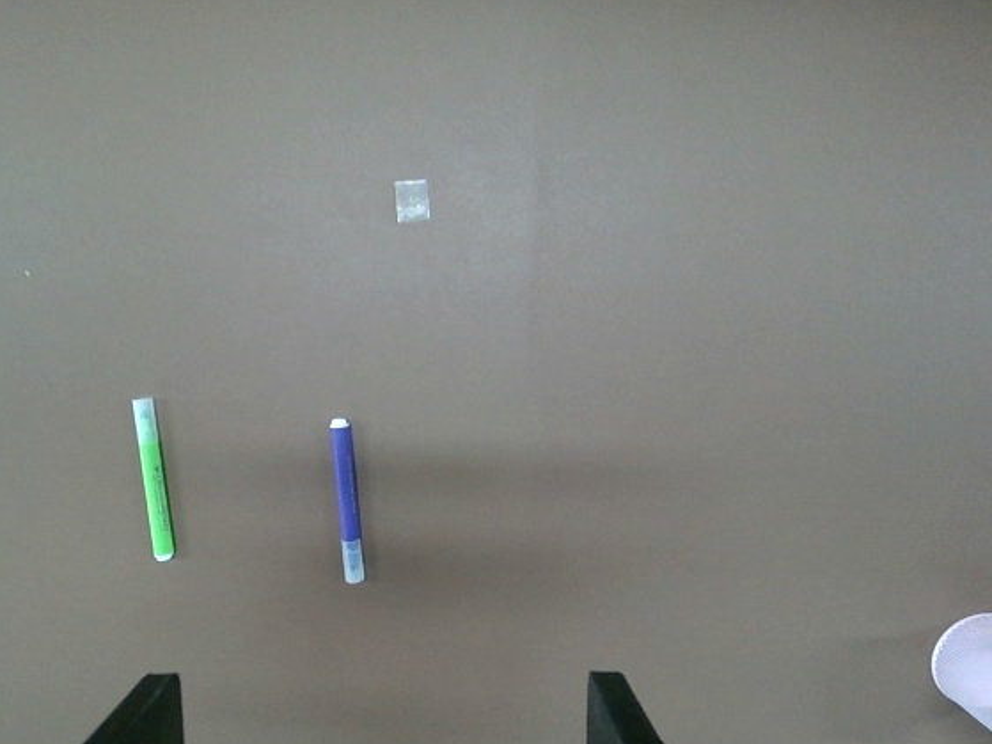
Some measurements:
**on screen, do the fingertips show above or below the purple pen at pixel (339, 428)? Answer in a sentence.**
In the picture, the fingertips are below the purple pen at pixel (339, 428).

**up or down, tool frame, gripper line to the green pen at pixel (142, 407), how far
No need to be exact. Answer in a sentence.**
The up/down move of the end effector in its own frame that lines it up with the green pen at pixel (142, 407) is 5 cm up.

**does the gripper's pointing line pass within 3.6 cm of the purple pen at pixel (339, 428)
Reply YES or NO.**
NO

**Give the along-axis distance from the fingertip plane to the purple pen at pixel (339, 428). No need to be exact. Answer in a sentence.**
Looking down the gripper's axis, the fingertips are behind the purple pen at pixel (339, 428) by 37 cm.

